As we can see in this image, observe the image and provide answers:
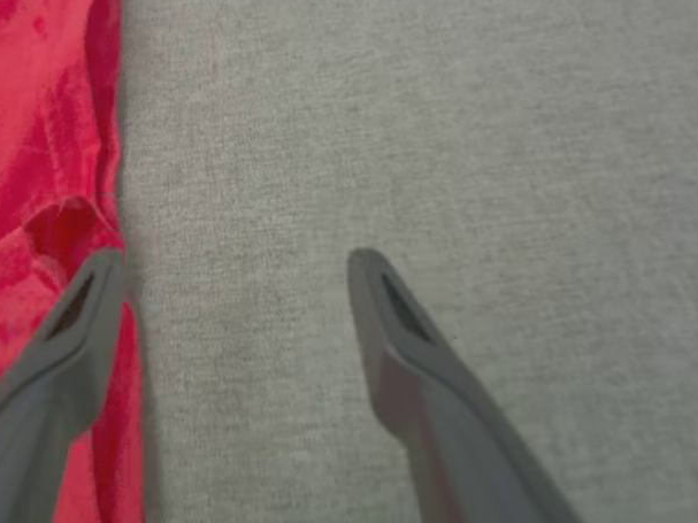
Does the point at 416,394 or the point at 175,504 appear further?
the point at 175,504

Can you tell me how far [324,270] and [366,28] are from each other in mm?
96

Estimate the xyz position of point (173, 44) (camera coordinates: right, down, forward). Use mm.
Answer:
(-65, -82, 200)

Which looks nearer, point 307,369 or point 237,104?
point 307,369

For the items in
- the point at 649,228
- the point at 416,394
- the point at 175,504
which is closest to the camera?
the point at 416,394

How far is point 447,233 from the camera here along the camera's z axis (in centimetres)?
17.2

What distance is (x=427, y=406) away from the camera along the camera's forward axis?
0.079 meters

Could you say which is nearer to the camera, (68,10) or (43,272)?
(43,272)

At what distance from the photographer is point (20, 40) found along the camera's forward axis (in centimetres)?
19.7

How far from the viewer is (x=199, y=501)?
14.3cm

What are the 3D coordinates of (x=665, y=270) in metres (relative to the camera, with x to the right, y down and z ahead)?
(0.084, 0.002, 0.171)

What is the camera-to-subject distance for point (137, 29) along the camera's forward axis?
203 mm

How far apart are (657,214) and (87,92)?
0.176 meters

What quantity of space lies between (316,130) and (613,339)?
103 millimetres

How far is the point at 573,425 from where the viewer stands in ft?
0.509

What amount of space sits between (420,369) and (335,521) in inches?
3.15

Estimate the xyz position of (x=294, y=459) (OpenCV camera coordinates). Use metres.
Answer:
(-0.014, 0.051, 0.148)

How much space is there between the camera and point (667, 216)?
17.7cm

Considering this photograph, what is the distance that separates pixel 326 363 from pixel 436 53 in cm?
11.4

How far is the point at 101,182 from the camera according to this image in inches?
6.65

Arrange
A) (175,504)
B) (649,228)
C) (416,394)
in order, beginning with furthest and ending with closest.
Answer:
(649,228) > (175,504) > (416,394)

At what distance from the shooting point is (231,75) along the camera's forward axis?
193mm

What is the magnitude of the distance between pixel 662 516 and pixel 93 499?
0.135 meters
